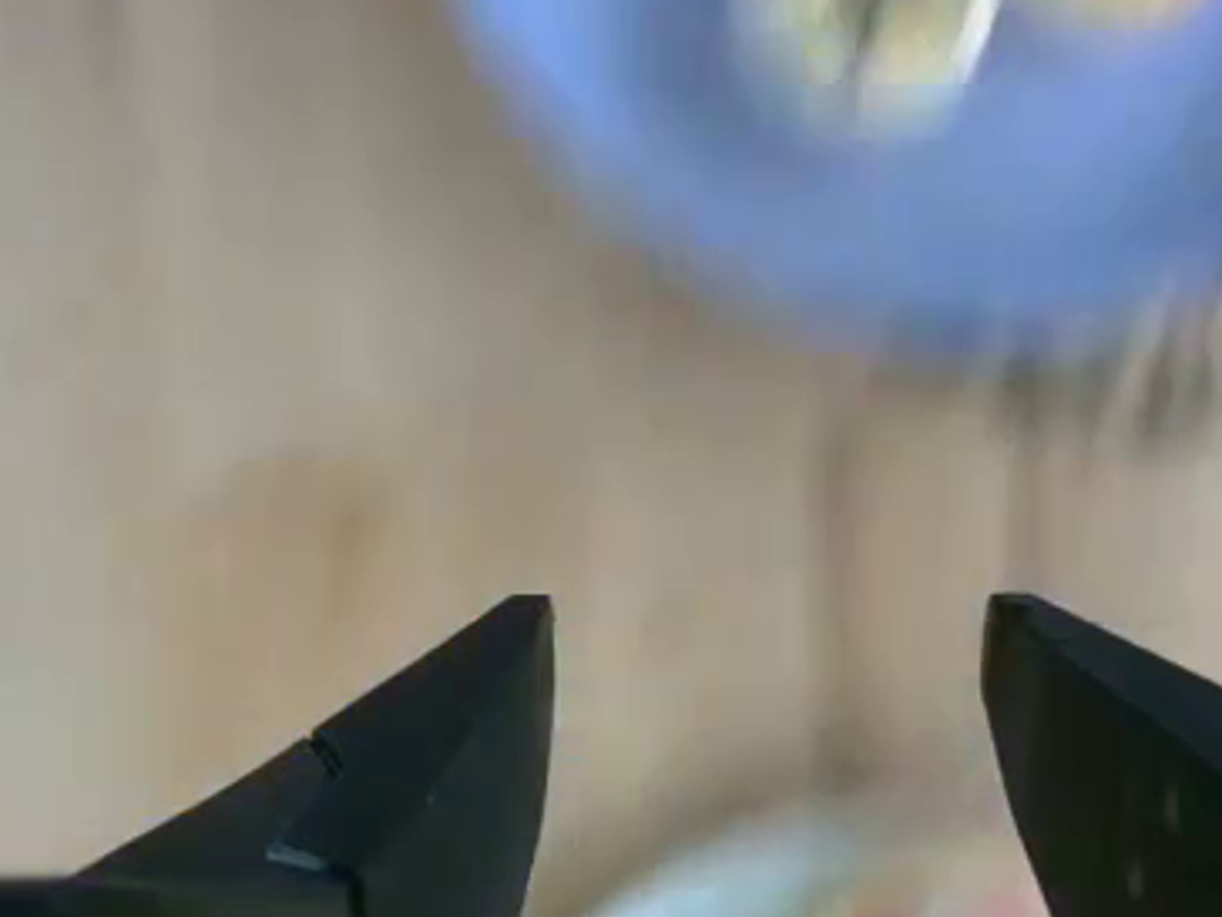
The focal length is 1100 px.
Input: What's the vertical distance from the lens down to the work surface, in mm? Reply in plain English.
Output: The lens's height over the work surface is 221 mm.
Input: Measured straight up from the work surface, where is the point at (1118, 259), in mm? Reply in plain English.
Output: The point at (1118, 259) is 22 mm above the work surface.
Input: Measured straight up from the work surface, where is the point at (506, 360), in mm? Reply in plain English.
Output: Relative to the work surface, the height of the point at (506, 360) is 0 mm.
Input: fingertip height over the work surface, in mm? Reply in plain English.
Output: The tool tip's height over the work surface is 115 mm.
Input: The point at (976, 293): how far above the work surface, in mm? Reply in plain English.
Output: Relative to the work surface, the height of the point at (976, 293) is 22 mm.
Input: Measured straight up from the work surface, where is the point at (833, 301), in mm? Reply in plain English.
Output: Relative to the work surface, the height of the point at (833, 301) is 27 mm.
